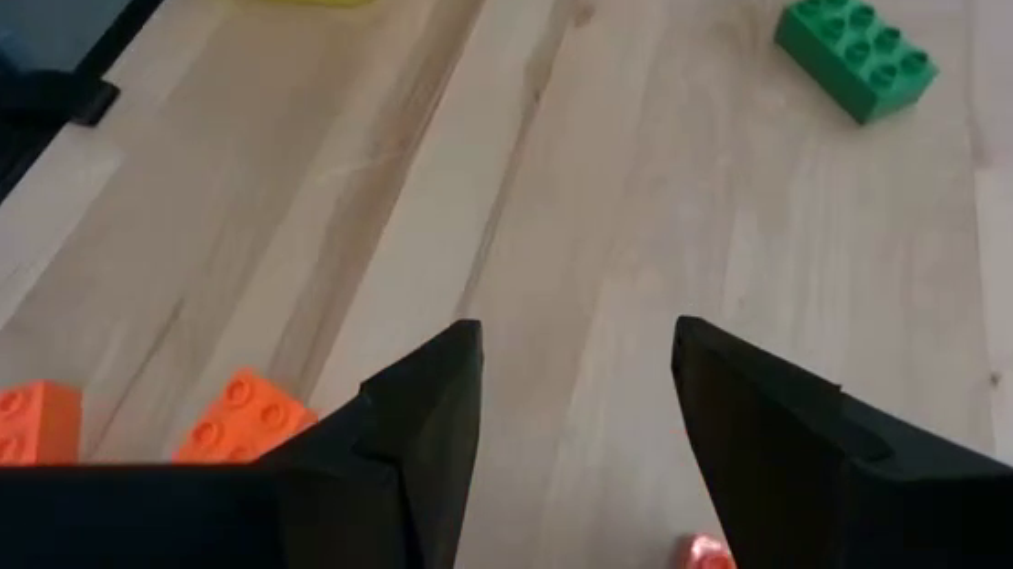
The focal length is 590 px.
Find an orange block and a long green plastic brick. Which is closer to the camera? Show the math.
Orange block: at (13, 425), depth: about 20.2 cm
Long green plastic brick: at (854, 53), depth: about 25.1 cm
Depths: 20.2 < 25.1
Closer to the camera: orange block
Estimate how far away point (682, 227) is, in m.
0.242
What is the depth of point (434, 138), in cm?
27.3
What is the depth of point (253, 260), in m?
0.249
